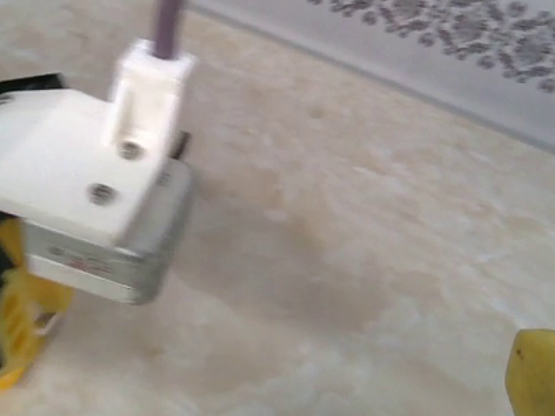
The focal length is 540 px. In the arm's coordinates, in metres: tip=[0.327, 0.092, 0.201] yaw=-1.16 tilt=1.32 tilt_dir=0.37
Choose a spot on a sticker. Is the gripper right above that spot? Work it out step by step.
Sticker: at (78, 266)
Spot straight below the gripper: below the picture
Error right in the picture ≈ -0.041 m
Error up in the picture ≈ 0.046 m
Picture right, in the arm's axes = (cos(yaw), sin(yaw)) = (cos(-1.16), sin(-1.16)) = (0.399, -0.917)
Picture up, in the arm's axes = (-sin(yaw), cos(yaw)) = (0.917, 0.399)
Move = error right × picture right + error up × picture up = -0.041 × (0.399, -0.917) + 0.046 × (0.917, 0.399) = (0.026, 0.056) m
New position = tip + move = (0.327, 0.092) + (0.026, 0.056) = (0.353, 0.148) m
Length of the move = √(0.026² + 0.056²) = 0.062 m
Lined up (within 0.02 m)? 0.062 ≥ 0.02, so no
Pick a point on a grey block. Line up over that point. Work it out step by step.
Grey block: at (134, 232)
Spot straight below the gripper: below the picture
Error right in the picture ≈ -0.026 m
Error up in the picture ≈ 0.048 m
Picture right, in the arm's axes = (cos(yaw), sin(yaw)) = (cos(-1.16), sin(-1.16)) = (0.399, -0.917)
Picture up, in the arm's axes = (-sin(yaw), cos(yaw)) = (0.917, 0.399)
Move = error right × picture right + error up × picture up = -0.026 × (0.399, -0.917) + 0.048 × (0.917, 0.399) = (0.034, 0.043) m
New position = tip + move = (0.327, 0.092) + (0.034, 0.043) = (0.361, 0.135) m
Length of the move = √(0.034² + 0.043²) = 0.055 m
Lined up before the move (within 0.02 m)? 0.055 ≥ 0.02, so no
